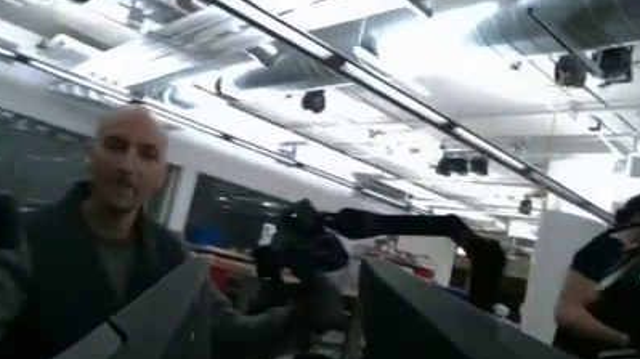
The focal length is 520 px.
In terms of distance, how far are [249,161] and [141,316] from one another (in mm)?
5212

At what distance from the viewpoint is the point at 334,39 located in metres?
3.53

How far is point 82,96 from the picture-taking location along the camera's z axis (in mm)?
4509

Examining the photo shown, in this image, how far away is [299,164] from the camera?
539.5 cm

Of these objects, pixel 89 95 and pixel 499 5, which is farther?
pixel 89 95

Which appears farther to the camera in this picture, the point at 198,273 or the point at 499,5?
the point at 499,5

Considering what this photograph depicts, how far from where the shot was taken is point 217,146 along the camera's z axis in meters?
5.14

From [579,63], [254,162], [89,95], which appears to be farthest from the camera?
[254,162]

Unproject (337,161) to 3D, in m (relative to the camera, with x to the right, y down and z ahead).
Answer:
(0.158, -0.186, 5.435)

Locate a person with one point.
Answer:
(109,252)

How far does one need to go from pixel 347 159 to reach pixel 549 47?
2550 millimetres

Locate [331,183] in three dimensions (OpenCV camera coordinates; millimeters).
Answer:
(94, 44, 5495)

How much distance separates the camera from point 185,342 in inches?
2.98

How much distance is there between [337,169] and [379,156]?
0.44 meters

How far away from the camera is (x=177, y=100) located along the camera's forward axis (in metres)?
5.01

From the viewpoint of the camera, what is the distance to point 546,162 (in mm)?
5109

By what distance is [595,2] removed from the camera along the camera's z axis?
9.095 ft

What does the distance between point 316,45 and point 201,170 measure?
6.987 ft
